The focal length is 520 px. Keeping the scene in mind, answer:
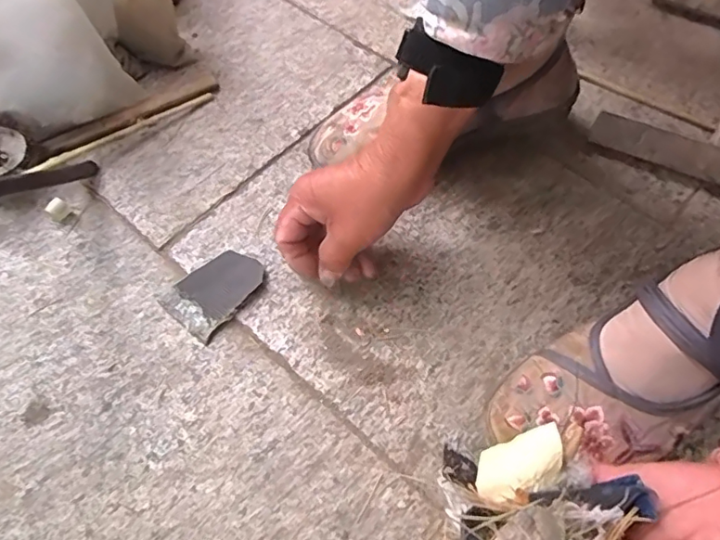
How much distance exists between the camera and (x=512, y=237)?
437 mm

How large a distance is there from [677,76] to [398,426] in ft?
1.53

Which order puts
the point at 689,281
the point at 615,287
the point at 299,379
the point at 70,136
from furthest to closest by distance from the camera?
the point at 70,136 → the point at 615,287 → the point at 299,379 → the point at 689,281

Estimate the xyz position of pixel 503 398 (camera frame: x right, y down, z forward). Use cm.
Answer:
(9.3, 8.4, 34.0)

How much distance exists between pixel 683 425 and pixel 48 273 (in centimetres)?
46.9

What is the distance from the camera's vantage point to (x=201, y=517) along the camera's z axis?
329 millimetres

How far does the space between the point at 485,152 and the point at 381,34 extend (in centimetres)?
18.9

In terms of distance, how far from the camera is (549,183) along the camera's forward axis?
18.21 inches

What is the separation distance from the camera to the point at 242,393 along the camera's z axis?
371 millimetres

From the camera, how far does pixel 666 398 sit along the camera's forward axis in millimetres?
318

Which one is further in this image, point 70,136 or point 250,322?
point 70,136

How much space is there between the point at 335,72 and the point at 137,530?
0.43m

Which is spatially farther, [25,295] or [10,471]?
[25,295]

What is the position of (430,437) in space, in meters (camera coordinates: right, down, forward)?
(0.048, 0.114, 0.356)

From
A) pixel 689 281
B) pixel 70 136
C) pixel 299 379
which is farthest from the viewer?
pixel 70 136

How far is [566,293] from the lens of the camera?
41.2 cm

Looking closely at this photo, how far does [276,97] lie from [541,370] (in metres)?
0.35

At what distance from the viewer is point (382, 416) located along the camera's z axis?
1.190 feet

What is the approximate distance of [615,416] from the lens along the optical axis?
318 millimetres

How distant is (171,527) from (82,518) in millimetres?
57

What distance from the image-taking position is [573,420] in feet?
1.06

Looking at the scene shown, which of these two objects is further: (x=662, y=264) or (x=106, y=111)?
(x=106, y=111)

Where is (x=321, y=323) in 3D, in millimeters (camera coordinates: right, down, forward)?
(-29, 40, 396)
